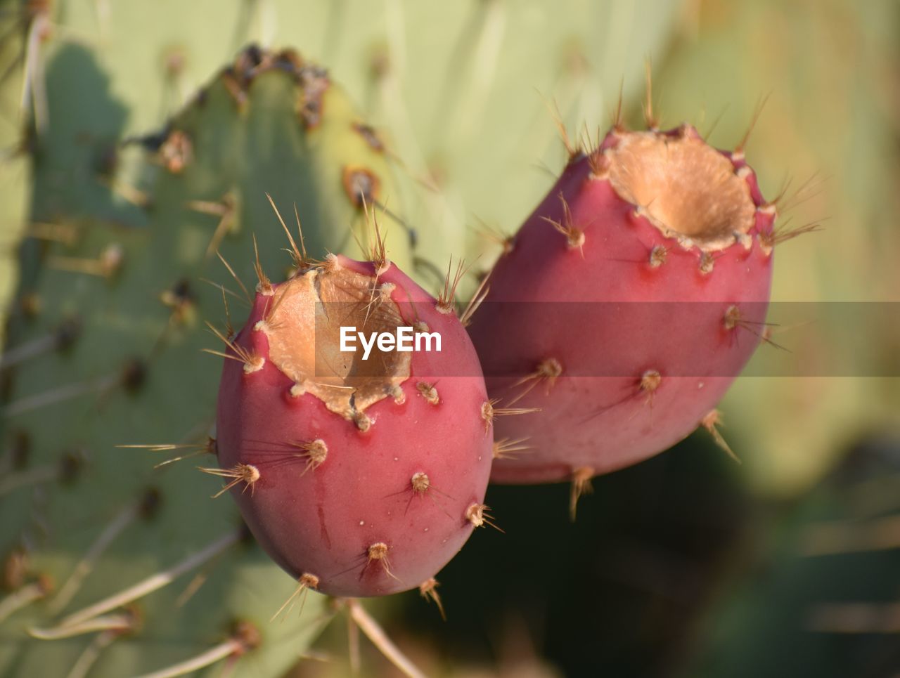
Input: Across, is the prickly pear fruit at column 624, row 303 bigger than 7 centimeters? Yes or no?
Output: No
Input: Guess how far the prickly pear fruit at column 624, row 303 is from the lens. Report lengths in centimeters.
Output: ~22.1 centimeters
